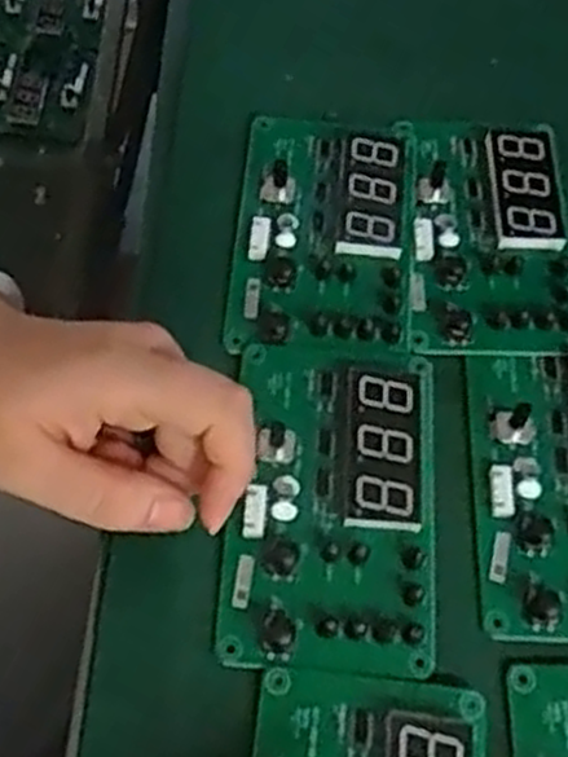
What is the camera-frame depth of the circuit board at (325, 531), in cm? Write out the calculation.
Edges: (325, 351), (325, 670)
Actual size parallel to the image plane ≈ 11.8 cm
Apparent size = 670 − 351 = 319 px
Focal length ≈ 1000 px
Depth = focal length × actual size ÷ apparent size = 1000 × 11.8 ÷ 319 = 37.0 cm
